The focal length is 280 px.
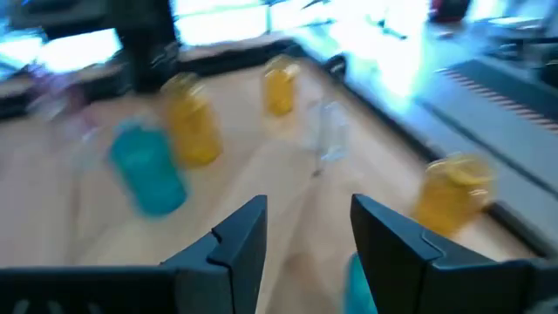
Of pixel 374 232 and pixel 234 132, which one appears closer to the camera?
pixel 374 232

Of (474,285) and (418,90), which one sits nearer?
(474,285)

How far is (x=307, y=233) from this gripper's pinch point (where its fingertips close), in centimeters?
26.7

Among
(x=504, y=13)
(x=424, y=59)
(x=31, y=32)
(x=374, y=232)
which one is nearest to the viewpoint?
(x=374, y=232)

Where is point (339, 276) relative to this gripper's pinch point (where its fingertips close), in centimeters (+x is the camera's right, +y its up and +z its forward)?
(5.2, -11.7, 21.3)

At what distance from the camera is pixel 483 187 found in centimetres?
29.8

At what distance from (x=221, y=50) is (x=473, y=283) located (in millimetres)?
786

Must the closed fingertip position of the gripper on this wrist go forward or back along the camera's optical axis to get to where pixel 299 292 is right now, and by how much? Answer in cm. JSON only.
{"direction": "forward", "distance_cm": 20.1}

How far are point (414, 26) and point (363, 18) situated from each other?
0.622 m

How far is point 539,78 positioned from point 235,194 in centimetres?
301.0

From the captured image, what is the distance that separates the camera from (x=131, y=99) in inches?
23.27

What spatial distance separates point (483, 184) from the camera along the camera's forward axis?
29.7cm

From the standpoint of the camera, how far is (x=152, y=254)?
0.296 meters

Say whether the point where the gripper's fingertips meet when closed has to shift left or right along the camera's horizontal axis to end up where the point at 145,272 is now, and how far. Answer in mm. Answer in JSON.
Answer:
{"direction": "left", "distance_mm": 28}

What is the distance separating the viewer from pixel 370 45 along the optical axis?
2837 mm

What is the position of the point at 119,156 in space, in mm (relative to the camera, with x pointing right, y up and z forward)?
(-160, 1, 273)

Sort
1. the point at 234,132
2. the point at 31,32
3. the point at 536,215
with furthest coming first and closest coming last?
1. the point at 536,215
2. the point at 31,32
3. the point at 234,132

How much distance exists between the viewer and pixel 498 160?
1.659 m

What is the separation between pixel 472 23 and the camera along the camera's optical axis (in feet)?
10.365

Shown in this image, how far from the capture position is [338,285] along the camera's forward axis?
31.6 cm

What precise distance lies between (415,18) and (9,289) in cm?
399.8

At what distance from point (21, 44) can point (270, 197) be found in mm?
877

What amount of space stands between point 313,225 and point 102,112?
473 millimetres

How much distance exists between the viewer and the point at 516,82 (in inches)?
90.36

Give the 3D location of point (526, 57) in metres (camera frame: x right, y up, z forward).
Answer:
(2.122, 0.884, 2.475)

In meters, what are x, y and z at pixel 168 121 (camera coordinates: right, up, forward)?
(-0.138, 0.043, 0.339)

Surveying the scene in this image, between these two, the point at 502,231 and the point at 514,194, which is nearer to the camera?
the point at 502,231
